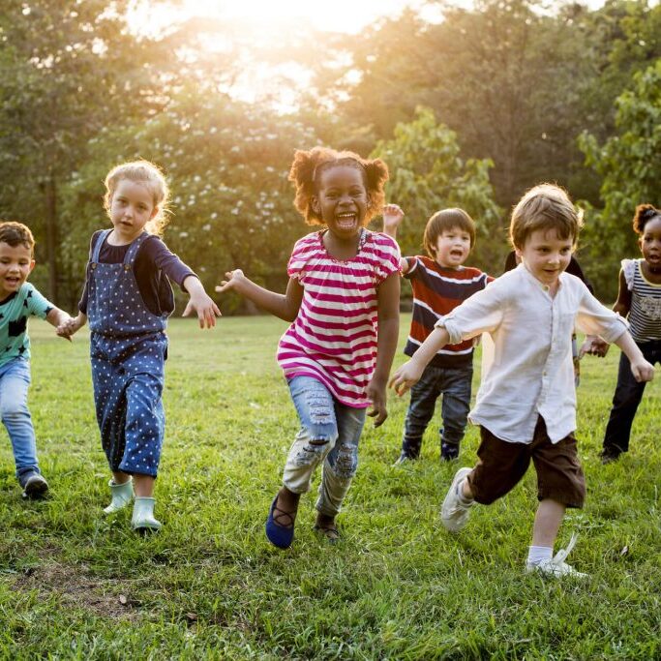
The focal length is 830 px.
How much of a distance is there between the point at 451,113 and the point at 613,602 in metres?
30.6

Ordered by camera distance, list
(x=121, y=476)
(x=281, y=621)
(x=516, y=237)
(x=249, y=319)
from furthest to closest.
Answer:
1. (x=249, y=319)
2. (x=121, y=476)
3. (x=516, y=237)
4. (x=281, y=621)

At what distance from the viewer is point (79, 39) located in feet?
87.3

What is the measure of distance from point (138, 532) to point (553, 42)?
104 ft

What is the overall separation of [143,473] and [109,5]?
26.5m

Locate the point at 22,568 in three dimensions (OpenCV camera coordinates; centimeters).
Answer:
(-127, 98, 342)

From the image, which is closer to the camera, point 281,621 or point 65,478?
point 281,621

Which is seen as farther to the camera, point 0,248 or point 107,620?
point 0,248

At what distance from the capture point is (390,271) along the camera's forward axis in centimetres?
364

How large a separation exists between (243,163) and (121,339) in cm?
2123

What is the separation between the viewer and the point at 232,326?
20375mm

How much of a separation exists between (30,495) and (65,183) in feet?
83.4

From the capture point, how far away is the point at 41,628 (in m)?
2.79

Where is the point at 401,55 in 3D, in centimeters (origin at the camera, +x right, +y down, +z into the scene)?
(289, -1123, 3388)

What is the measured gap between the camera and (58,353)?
13219mm

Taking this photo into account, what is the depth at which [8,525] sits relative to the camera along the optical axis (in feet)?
12.9

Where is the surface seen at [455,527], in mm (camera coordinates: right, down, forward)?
(568, 898, 3773)

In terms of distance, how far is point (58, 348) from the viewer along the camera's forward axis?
46.5 ft

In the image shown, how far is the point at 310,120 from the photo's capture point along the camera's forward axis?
25672 millimetres

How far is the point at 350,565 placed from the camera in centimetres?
336

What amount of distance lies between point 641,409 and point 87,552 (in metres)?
5.16

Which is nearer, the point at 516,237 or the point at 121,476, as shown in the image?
the point at 516,237

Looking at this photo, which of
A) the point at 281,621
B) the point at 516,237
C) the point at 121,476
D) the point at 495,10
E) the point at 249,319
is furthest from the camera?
the point at 495,10
